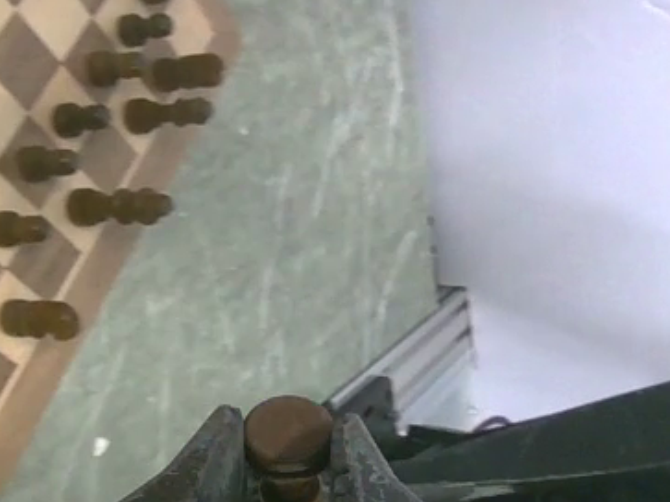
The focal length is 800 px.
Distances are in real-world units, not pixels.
### So how far is point 192,301 from point 573,253?
42.4 centimetres

### Depth to point 355,320, please.
64.4 centimetres

### What is the distance between the camera and point 71,106?
36.0 centimetres

### Can you see whether point 325,451 or point 192,301 is farther from the camera?
point 192,301

### From the camera's point of view, which is nearer: point 573,253 or point 191,226?
point 191,226

### Need depth of point 416,209 from the camera.
73.8 centimetres

### Estimate the real-world distance between point 416,209 and point 355,320.
14.5 centimetres

